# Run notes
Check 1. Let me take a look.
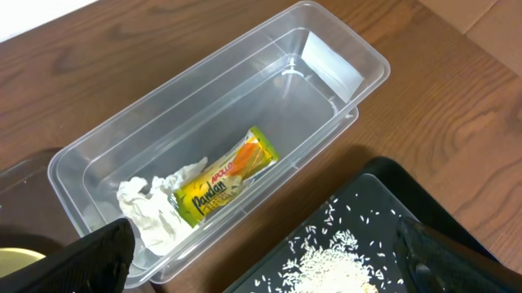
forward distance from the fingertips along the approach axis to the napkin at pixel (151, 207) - 151 mm
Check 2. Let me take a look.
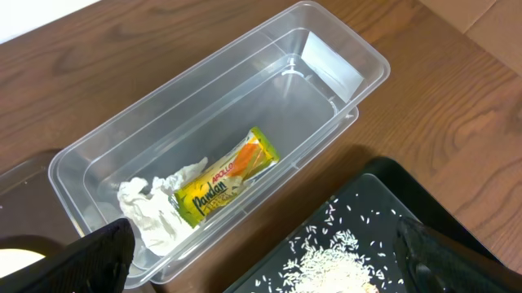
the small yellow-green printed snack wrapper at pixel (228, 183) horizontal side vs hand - left
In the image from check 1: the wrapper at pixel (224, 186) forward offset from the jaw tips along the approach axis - 176 mm
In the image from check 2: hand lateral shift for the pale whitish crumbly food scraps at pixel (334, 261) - right by 84 mm
